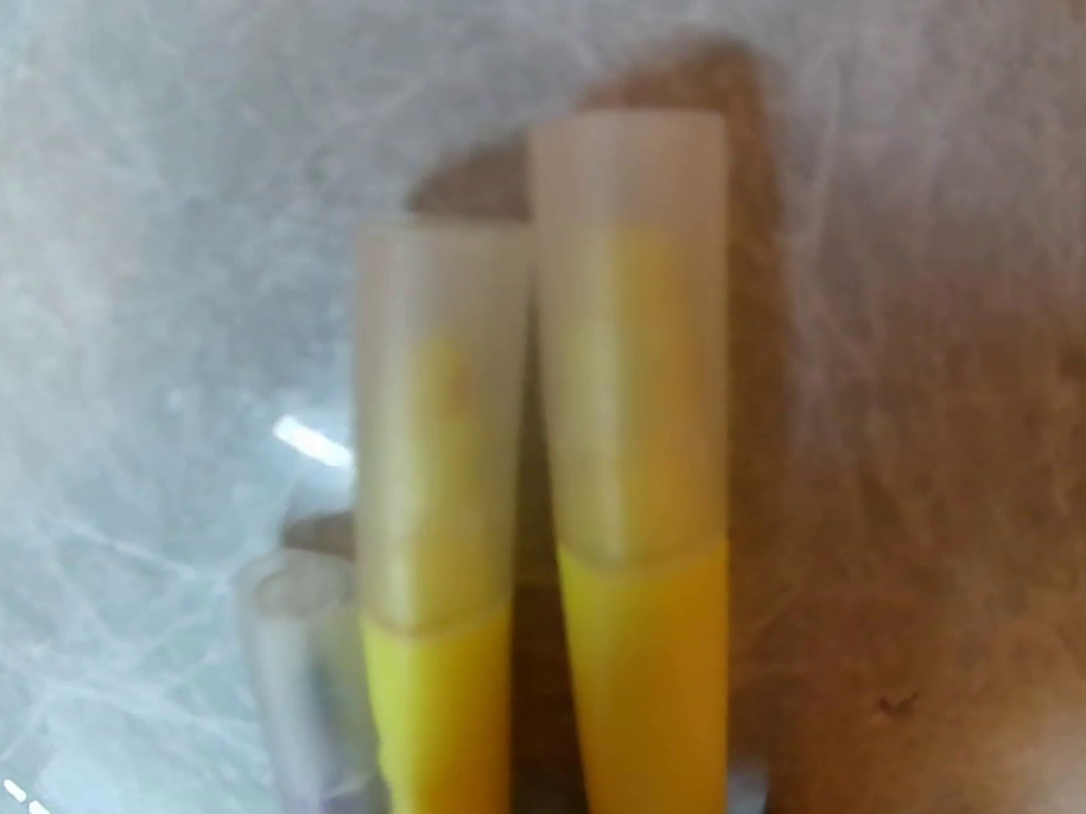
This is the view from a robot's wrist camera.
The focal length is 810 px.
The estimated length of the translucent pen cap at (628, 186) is 0.035 m.
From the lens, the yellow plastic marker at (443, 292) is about 0.063 m away.
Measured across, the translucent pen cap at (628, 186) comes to 0.015 m.
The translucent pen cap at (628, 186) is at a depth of 0.057 m.
